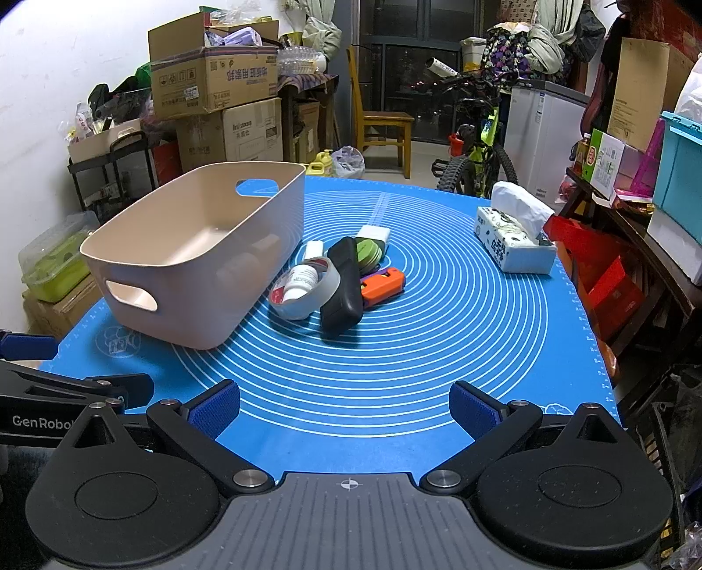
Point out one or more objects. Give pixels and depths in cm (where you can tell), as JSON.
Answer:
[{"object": "wooden chair", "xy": [381, 127]}, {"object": "empty beige bin", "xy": [192, 259]}, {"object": "black case", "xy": [342, 285], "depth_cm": 35.5}, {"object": "green disc", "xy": [367, 253], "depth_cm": 41.3}, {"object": "tissue box", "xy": [513, 245], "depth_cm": 42.0}, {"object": "dark side table", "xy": [635, 245]}]

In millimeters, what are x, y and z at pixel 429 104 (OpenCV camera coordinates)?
(805, -2065, 2771)

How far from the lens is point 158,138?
1.000 meters

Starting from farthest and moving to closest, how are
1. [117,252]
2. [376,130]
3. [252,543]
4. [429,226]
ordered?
[376,130] > [429,226] > [117,252] > [252,543]

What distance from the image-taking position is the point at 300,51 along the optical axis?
1.147m

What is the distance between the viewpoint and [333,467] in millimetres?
236

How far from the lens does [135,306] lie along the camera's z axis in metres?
0.293

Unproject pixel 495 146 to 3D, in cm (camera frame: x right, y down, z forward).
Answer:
(67.8, -75.4, 127.7)

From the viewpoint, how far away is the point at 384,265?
0.459m

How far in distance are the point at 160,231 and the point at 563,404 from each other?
563mm

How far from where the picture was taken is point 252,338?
1.137ft

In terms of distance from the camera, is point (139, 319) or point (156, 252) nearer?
point (139, 319)

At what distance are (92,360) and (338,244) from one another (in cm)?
36.0

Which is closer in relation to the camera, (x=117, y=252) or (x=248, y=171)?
(x=117, y=252)

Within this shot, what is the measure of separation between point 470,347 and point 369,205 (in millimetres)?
392

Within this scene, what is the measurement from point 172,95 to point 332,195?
763mm

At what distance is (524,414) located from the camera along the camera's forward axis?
80mm

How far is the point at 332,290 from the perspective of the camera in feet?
1.143
